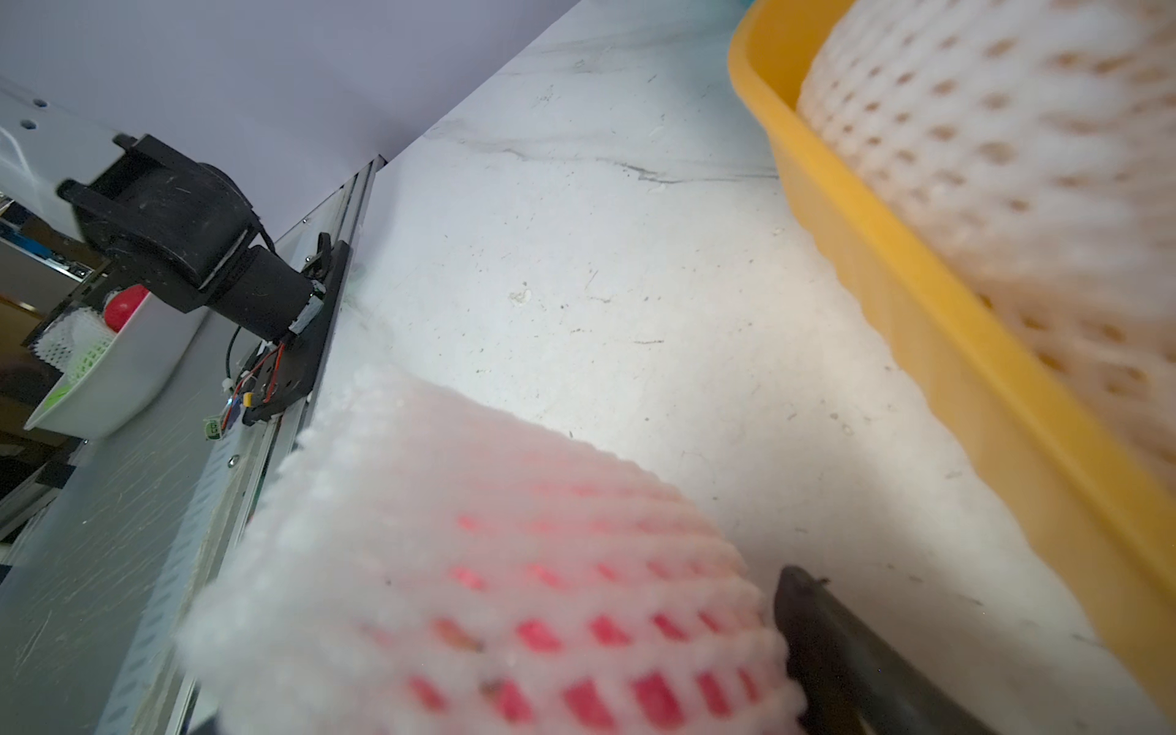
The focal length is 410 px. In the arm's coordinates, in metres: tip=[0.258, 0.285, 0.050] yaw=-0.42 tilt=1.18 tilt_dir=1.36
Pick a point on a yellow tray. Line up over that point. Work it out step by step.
Yellow tray: pixel (1067, 468)
Going straight down, the gripper lands at: (640, 619)
Gap right in the picture ≈ 0.079 m
Gap up in the picture ≈ 0.002 m
Picture right, in the arm's axes = (cos(yaw), sin(yaw)) = (cos(-0.42), sin(-0.42)) = (0.913, -0.408)
Picture up, in the arm's axes = (-sin(yaw), cos(yaw)) = (0.408, 0.913)
Move = gap right × picture right + gap up × picture up = 0.079 × (0.913, -0.408) + 0.002 × (0.408, 0.913) = (0.073, -0.030) m
New position = tip + move = (0.258, 0.285) + (0.073, -0.030) = (0.331, 0.255) m
Distance to move = √(0.073² + (-0.030)²) = 0.079 m
Lined up to begin with (within 0.02 m)? 0.079 ≥ 0.02, so no
